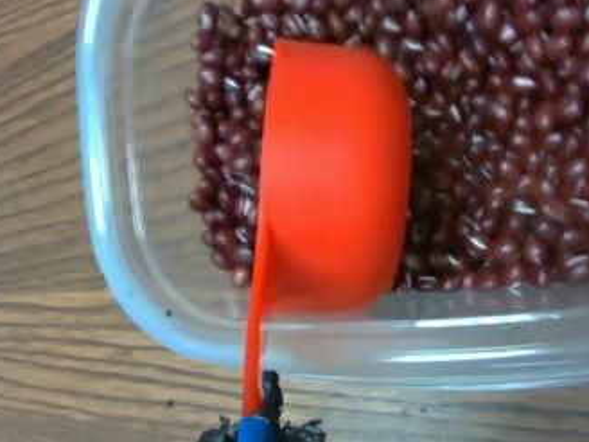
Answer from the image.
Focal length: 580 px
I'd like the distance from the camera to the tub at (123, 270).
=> 5.5 in
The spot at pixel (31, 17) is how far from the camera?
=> 10.5 in
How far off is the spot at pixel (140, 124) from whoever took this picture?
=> 6.0 in
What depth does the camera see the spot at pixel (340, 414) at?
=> 7.5 in
